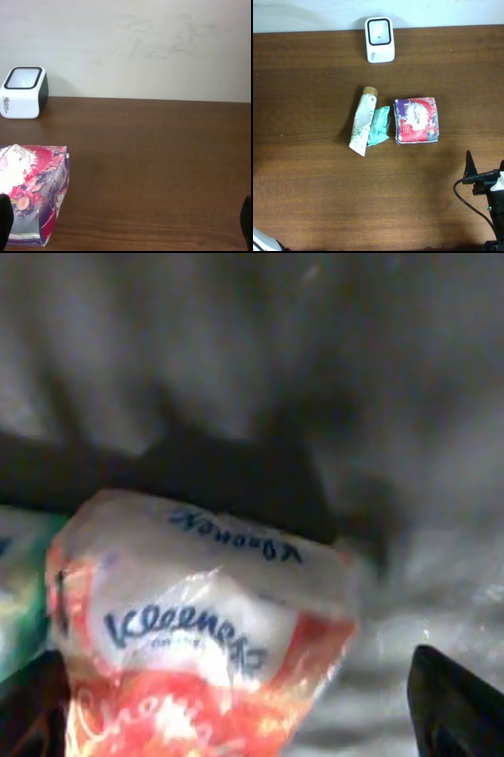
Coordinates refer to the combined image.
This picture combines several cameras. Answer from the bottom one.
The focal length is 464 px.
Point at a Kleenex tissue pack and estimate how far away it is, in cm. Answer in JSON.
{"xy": [206, 645], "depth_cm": 7.7}
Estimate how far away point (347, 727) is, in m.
0.129
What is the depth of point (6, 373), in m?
0.084
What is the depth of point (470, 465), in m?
0.083
